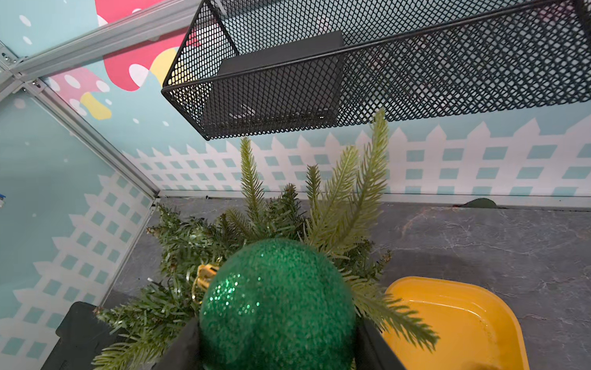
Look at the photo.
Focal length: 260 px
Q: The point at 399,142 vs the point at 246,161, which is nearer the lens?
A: The point at 246,161.
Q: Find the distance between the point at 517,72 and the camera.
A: Approx. 0.194 m.
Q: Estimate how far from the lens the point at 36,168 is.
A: Approx. 0.578 m.
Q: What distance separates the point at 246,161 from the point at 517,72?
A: Approx. 0.237 m.
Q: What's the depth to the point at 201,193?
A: Approx. 0.782 m.
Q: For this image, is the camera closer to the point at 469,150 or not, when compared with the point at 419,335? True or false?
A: False.
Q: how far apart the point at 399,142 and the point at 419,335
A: Approx. 0.410 m.
